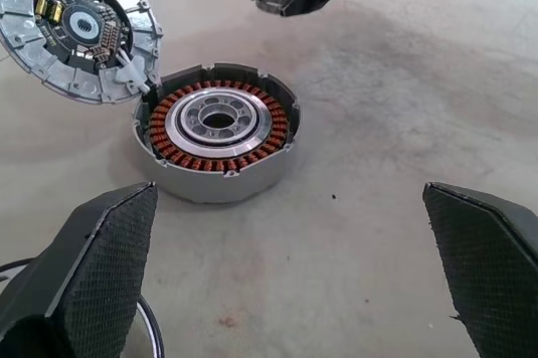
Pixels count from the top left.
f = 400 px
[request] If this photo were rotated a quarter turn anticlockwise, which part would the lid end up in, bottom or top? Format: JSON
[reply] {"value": "bottom"}
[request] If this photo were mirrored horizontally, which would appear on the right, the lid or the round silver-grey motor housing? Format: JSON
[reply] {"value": "the lid"}
